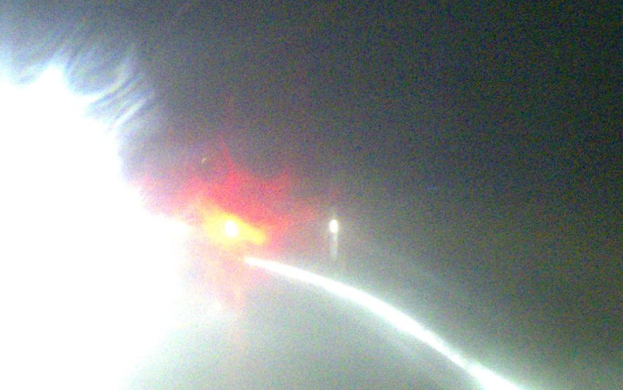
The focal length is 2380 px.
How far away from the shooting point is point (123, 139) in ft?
82.0

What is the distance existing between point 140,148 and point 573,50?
62.5 feet

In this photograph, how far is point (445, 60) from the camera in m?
50.4

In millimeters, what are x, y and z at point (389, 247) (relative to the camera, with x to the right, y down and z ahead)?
(1297, 868, 39441)

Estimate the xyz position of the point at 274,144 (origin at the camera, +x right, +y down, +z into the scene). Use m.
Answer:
(-0.39, -0.53, 25.05)

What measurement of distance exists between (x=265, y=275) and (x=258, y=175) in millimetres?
1060

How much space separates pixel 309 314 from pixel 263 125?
2041 mm

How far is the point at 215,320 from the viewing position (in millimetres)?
25028

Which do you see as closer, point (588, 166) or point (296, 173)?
point (296, 173)

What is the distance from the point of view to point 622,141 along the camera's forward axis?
39023 millimetres

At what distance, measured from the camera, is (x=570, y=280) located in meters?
28.0

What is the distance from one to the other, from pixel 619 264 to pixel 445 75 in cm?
2232

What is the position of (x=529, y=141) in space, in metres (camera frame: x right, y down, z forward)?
(3.97, -0.96, 43.37)

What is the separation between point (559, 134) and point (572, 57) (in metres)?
1.39

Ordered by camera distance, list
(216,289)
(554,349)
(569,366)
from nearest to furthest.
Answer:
(569,366)
(554,349)
(216,289)

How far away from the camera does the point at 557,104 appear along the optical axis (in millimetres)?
42831

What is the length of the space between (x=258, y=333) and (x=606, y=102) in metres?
15.4

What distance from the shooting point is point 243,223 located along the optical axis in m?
25.1

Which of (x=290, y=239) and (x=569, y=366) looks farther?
(x=290, y=239)

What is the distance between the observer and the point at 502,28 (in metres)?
49.9

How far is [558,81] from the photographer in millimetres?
43045

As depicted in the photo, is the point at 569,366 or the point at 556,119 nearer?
the point at 569,366

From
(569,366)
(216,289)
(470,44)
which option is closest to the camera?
(569,366)
